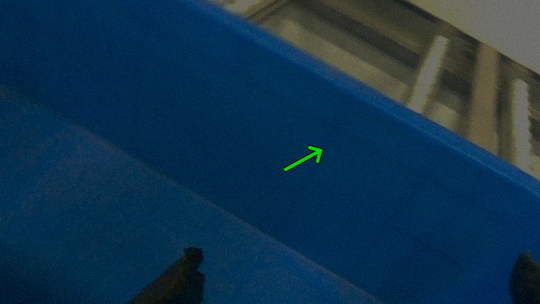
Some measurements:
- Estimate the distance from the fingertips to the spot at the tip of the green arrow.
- 18.0 centimetres, roughly.
